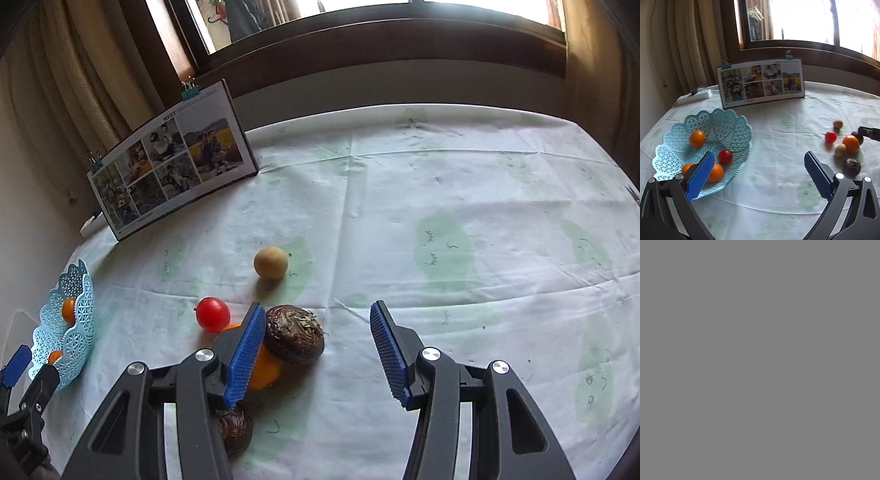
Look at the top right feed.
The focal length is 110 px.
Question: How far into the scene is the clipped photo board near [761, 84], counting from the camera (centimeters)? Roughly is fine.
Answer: 36 cm

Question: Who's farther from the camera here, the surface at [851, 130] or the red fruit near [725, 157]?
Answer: the surface at [851, 130]

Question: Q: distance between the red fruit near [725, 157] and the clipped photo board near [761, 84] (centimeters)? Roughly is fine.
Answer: 26 cm

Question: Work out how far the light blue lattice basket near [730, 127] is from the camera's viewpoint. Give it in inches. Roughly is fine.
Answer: 10 in

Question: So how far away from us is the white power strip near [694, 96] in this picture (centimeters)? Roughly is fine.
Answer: 45 cm

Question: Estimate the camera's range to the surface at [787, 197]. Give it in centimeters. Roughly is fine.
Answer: 14 cm

